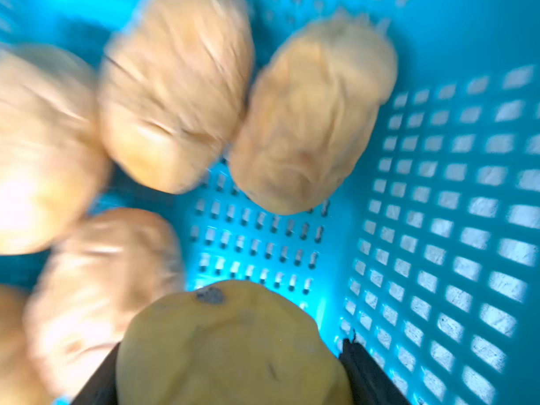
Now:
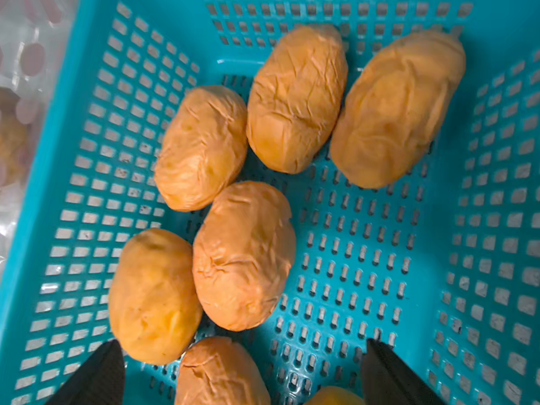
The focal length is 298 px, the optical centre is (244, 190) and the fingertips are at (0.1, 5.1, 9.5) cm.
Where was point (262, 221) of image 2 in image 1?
[136, 279]
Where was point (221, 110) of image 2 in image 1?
[58, 103]
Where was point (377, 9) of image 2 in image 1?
out of view
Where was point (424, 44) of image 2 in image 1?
[358, 52]
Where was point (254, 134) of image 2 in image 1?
[117, 144]
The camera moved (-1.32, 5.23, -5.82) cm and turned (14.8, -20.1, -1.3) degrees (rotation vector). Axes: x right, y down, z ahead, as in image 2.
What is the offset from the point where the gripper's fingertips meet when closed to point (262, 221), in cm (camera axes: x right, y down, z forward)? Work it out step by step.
Match in image 1: (136, 279)
Lens distortion: small
Without the rotation = (136, 279) rotated by (-14.8, 20.1, 1.3) degrees = (237, 362)
Shift in y = 362 - 221 = 141 px
Pixels from centre = 362 - 190 = 172 px
Depth = (focal length * move down - pixels from centre * move ahead) / shift = (298 * 5.23 - 172 * (-5.82)) / 141 = (1558.54 - (-1001.04)) / 141 = 2559.58 / 141 = 18.2 cm
Right of the camera = (x - centre x) * depth / focal length = (262 - 244) * 18.2 / 298 = 1.1 cm
Down from the camera = (y - centre y) * depth / focal length = (221 - 190) * 18.2 / 298 = 1.9 cm
From the fingertips = (right, down, depth) - fingertips = (1.1, 1.9, 18.2) - (0.1, 5.1, 9.5) = (1.0, -3.2, 8.7) cm
Would closing now pinch that exact spot? no
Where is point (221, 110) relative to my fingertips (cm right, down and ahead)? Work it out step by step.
Match in image 1: (58, 103)
Lens distortion: small
Without the rotation = (58, 103) rotated by (-14.8, 20.1, 1.3) degrees = (187, 186)
Shift in y = 186 - 110 = 76 px
Pixels from centre = 186 - 190 = -4 px
Depth = (focal length * move down - pixels from centre * move ahead) / shift = (298 * 5.23 - (-4) * (-5.82)) / 76 = (1558.54 - 23.28) / 76 = 1535.26 / 76 = 20.2 cm
Right of the camera ≈ -1.6 cm
Down from the camera ≈ -5.1 cm
From the fingertips = (right, down, depth) - fingertips = (-1.6, -5.1, 20.2) - (0.1, 5.1, 9.5) = (-1.7, -10.2, 10.7) cm
Would closing now pinch that exact spot? no
